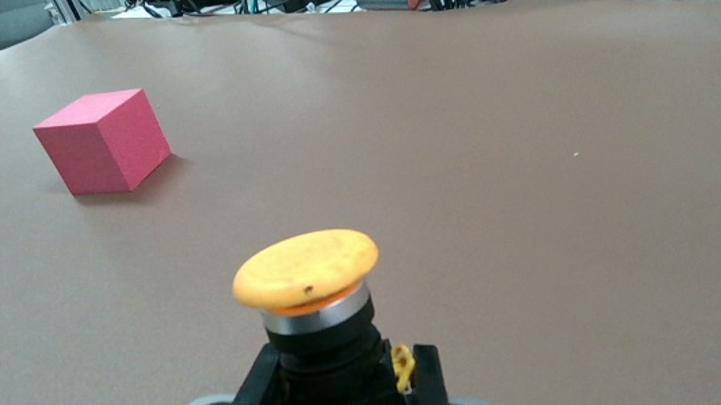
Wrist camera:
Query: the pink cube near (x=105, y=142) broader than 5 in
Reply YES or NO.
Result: NO
